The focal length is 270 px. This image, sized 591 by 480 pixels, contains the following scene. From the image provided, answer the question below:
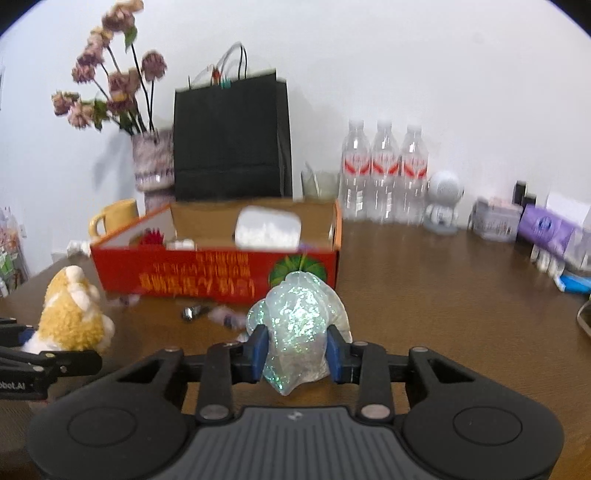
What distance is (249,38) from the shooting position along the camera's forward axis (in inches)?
19.29

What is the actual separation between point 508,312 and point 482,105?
50.2 centimetres

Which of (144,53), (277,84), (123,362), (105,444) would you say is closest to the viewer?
(105,444)

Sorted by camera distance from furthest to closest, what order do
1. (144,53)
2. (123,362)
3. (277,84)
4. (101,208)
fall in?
1. (101,208)
2. (144,53)
3. (277,84)
4. (123,362)

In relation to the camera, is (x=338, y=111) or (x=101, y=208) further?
(x=101, y=208)

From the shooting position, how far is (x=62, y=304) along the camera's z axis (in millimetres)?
144

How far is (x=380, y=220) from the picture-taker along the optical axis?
598mm

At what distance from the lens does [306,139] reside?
58.4 cm

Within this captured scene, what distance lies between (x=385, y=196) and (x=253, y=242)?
398mm

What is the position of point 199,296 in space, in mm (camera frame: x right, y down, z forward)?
(-112, 35, 302)

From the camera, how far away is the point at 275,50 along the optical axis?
0.496m

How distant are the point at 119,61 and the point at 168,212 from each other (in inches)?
24.54

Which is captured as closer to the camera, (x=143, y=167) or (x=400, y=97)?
(x=400, y=97)

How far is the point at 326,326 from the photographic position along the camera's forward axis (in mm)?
135

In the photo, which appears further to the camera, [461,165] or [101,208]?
[101,208]

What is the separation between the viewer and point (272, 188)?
1.733ft

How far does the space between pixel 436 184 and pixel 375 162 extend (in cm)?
13.8

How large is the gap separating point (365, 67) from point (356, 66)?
0.020 metres

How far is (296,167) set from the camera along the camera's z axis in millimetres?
617

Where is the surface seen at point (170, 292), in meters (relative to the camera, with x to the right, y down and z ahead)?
(-0.152, 0.032, 0.306)

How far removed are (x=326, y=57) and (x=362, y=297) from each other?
0.537 meters

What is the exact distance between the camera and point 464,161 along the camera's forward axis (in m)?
0.521

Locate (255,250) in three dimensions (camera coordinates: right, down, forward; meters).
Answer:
(-0.039, -0.015, 0.264)
